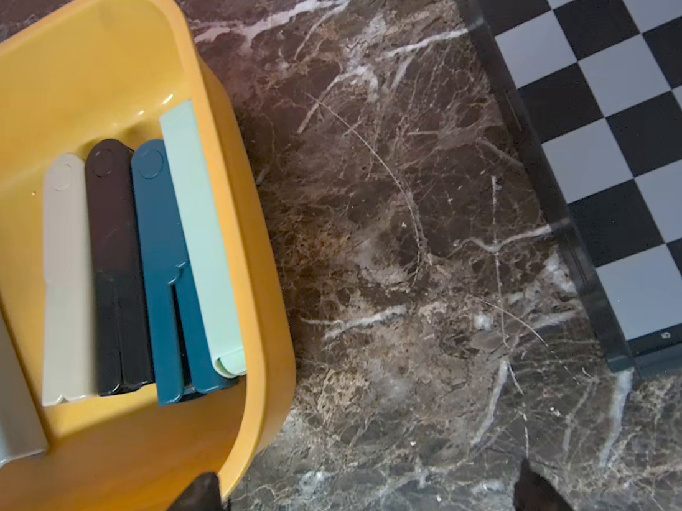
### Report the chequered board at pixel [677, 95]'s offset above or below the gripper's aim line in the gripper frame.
Up by 0.065 metres.

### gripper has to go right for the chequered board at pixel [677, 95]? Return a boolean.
True

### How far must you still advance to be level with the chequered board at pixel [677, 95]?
About 0.123 metres.

